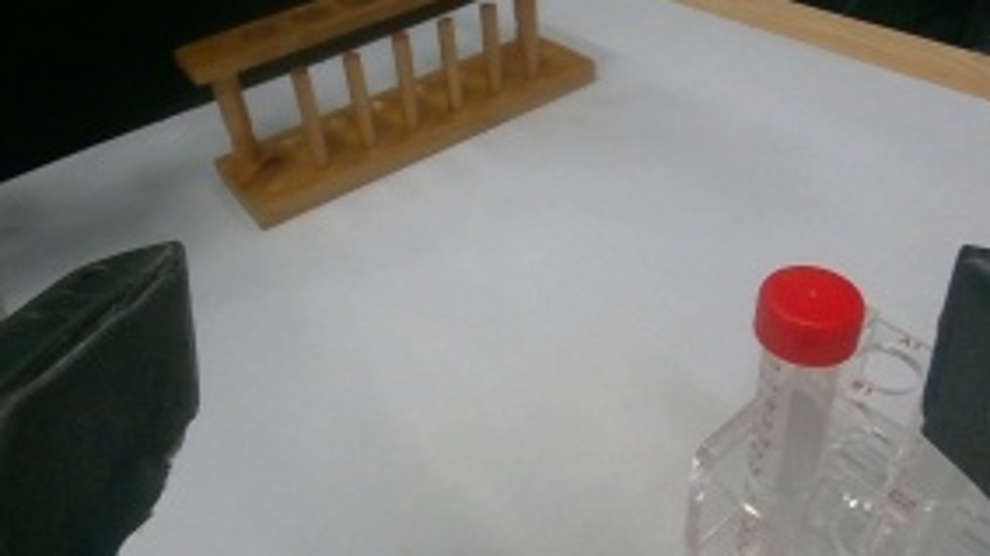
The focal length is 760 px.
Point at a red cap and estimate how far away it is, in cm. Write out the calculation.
Pixel: (809, 305)
Edge pixels: (809, 267), (809, 365)
Size in pixels = 365 - 267 = 98 px
Real size ≈ 2.1 cm
Depth = focal length · real size / size in pixels = 760 · 2.1 / 98 = 16.3 cm
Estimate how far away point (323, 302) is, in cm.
35.9
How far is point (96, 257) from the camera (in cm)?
40.7
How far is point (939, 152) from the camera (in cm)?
40.4
